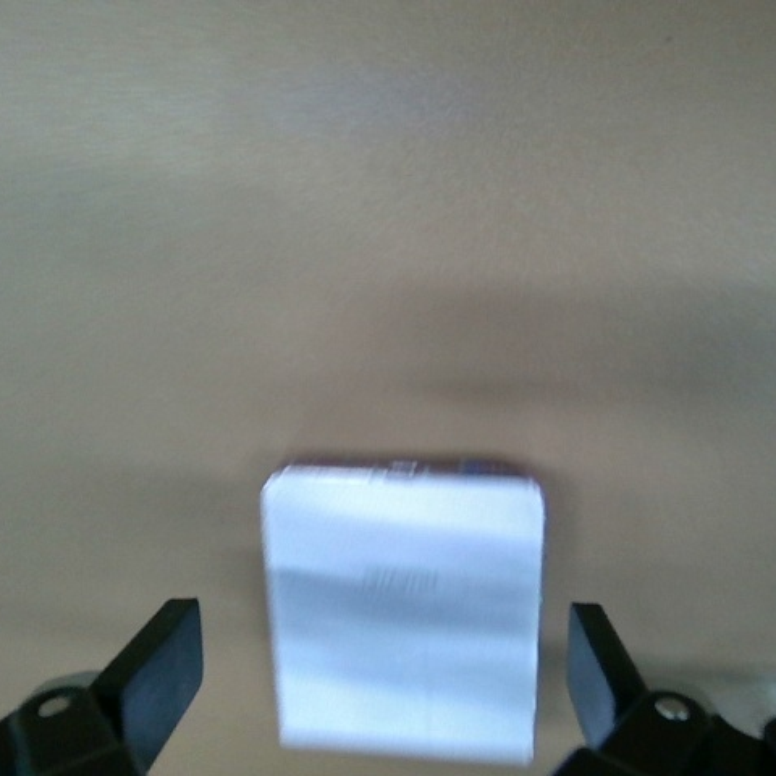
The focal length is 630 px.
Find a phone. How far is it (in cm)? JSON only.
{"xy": [404, 565], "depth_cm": 16.9}
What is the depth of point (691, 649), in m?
0.188
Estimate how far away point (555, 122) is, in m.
0.154
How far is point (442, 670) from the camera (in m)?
0.177
